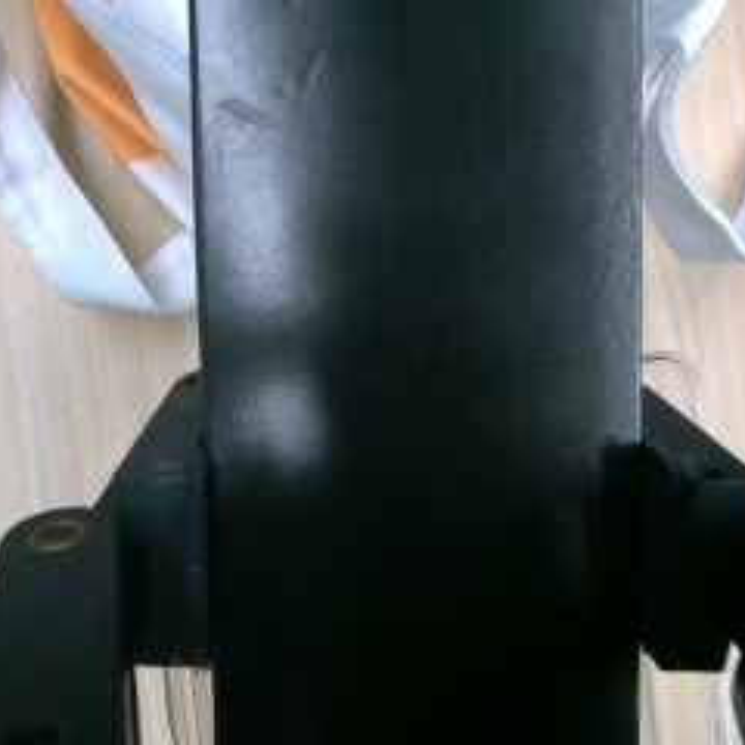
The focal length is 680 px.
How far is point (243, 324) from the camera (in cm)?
6.7
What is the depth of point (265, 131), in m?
0.07
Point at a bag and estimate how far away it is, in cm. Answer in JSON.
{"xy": [119, 38], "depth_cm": 16.1}
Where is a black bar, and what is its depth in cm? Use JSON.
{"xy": [420, 190], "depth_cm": 6.6}
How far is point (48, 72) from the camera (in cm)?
22.5
